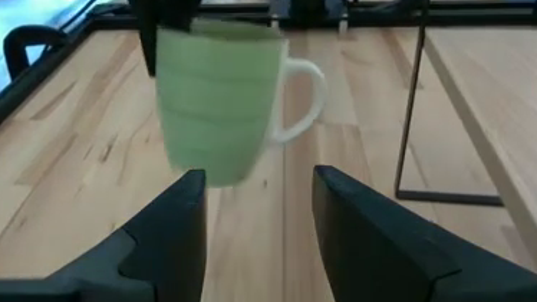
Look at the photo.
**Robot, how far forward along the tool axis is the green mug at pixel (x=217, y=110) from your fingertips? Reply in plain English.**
Around 17.4 centimeters forward.

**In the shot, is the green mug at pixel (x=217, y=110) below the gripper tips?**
No.

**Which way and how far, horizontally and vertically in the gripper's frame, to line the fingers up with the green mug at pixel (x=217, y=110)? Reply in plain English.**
You'd move 0.9 centimeters left and 4.5 centimeters down.

